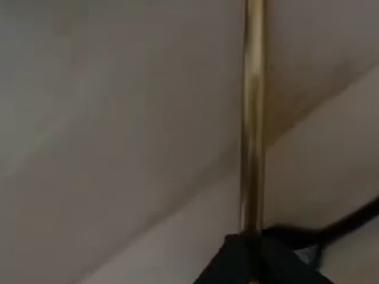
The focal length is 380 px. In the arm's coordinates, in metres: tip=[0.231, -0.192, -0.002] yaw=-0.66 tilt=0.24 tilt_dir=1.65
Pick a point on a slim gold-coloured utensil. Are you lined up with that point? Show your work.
Slim gold-coloured utensil: pixel (253, 107)
Spot straight below the gripper: (258, 245)
Error right in the picture ≈ -0.002 m
Error up in the picture ≈ 0.043 m
Picture right, in the arm's axes = (cos(yaw), sin(yaw)) = (cos(-0.66), sin(-0.66)) = (0.790, -0.613)
Picture up, in the arm's axes = (-sin(yaw), cos(yaw)) = (0.613, 0.790)
Move = error right × picture right + error up × picture up = -0.002 × (0.790, -0.613) + 0.043 × (0.613, 0.790) = (0.025, 0.035) m
Goal = tip + move = (0.231, -0.192) + (0.025, 0.035) = (0.256, -0.157) m
Distance to move = √(0.025² + 0.035²) = 0.043 m
Lined up (within 0.02 m)? 0.043 ≥ 0.02, so no
